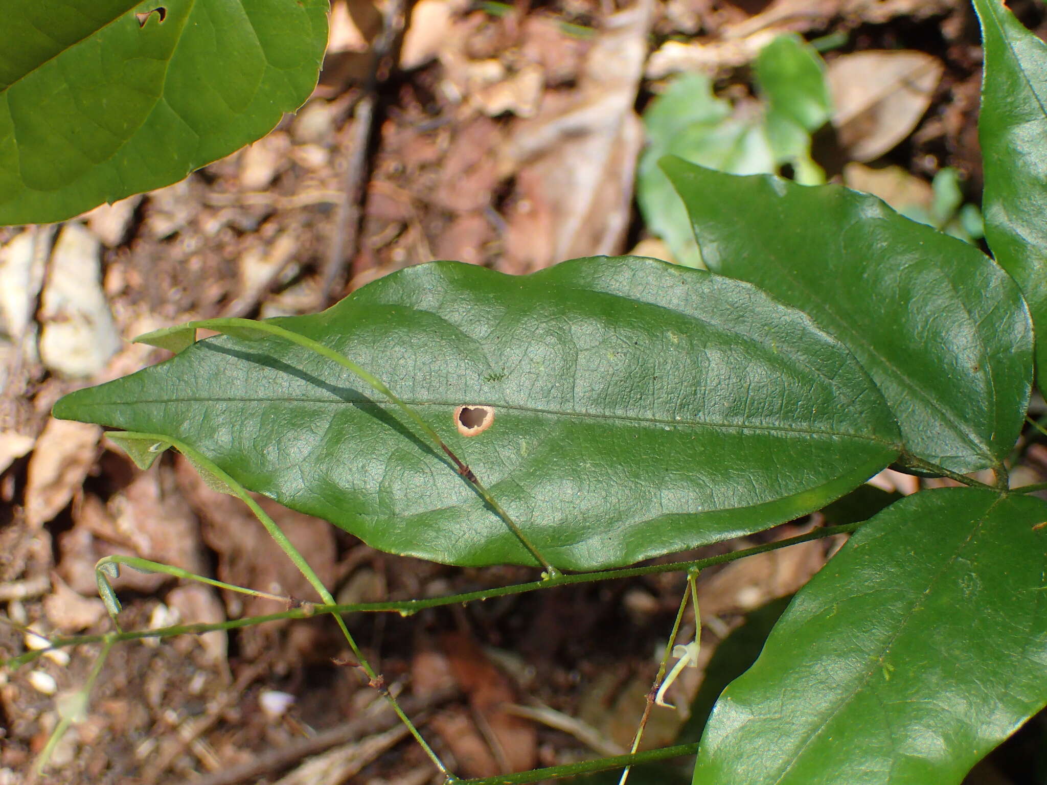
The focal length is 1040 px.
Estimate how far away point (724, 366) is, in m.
0.126
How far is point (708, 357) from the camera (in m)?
0.125
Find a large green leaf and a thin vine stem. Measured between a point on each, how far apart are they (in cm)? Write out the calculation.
Large green leaf: pixel (563, 396), depth: about 12.4 cm
Thin vine stem: pixel (440, 603), depth: about 12.0 cm
Offset in the image plane: about 2.8 cm
Depth offset = 12.4 - 12.0 = 0.4 cm
Straight-line distance = sqrt(offset in the image plane^2 + depth offset^2) = sqrt(2.8^2 + 0.4^2) = 2.8 cm
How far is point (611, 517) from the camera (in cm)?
12.0
